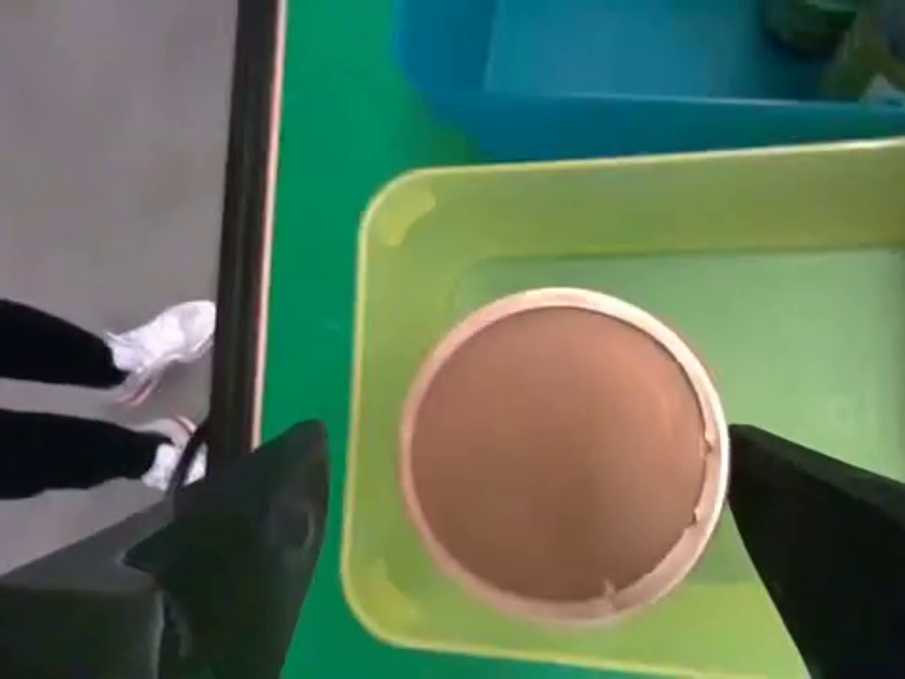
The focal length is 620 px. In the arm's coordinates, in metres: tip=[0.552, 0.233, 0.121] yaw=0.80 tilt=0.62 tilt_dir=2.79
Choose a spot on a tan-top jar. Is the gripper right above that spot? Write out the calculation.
Tan-top jar: at (559, 453)
Where the gripper would land: (529, 448)
Offset right in the image ≈ 0.007 m
Offset up in the image ≈ -0.002 m
Image right, in the arm's axes = (cos(yaw), sin(yaw)) = (cos(0.80), sin(0.80)) = (0.697, 0.717)
Image up, in the arm's axes = (-sin(yaw), cos(yaw)) = (-0.717, 0.697)
Move = offset right × image right + offset up × image up = 0.007 × (0.697, 0.717) + (-0.002) × (-0.717, 0.697) = (0.006, 0.004) m
Goal = tip + move = (0.552, 0.233) + (0.006, 0.004) = (0.558, 0.237) m
Length of the move = √(0.006² + 0.004²) = 0.007 m
Lined up (within 0.02 m)? 0.007 < 0.02, so yes
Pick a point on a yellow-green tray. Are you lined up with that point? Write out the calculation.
Yellow-green tray: at (411, 227)
Where the gripper would land: (529, 448)
Offset right in the image ≈ -0.046 m
Offset up in the image ≈ 0.069 m
Image right, in the arm's axes = (cos(yaw), sin(yaw)) = (cos(0.80), sin(0.80)) = (0.697, 0.717)
Image up, in the arm's axes = (-sin(yaw), cos(yaw)) = (-0.717, 0.697)
Move = offset right × image right + offset up × image up = -0.046 × (0.697, 0.717) + 0.069 × (-0.717, 0.697) = (-0.082, 0.015) m
Goal = tip + move = (0.552, 0.233) + (-0.082, 0.015) = (0.470, 0.248) m
Length of the move = √((-0.082)² + 0.015²) = 0.083 m
Lined up (within 0.02 m)? 0.083 ≥ 0.02, so no
